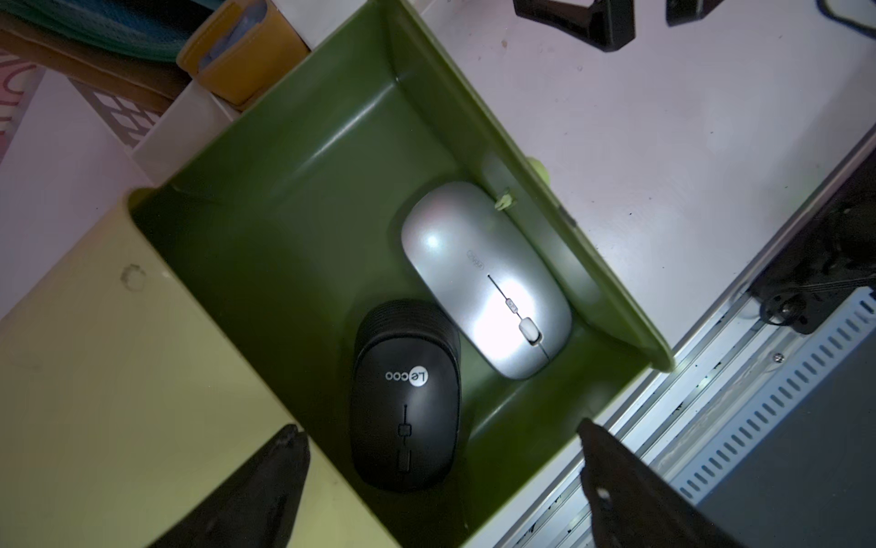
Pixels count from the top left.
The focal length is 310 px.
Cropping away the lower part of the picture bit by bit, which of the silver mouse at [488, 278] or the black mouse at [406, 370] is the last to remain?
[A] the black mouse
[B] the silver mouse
B
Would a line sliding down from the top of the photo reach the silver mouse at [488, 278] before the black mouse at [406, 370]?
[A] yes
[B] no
A
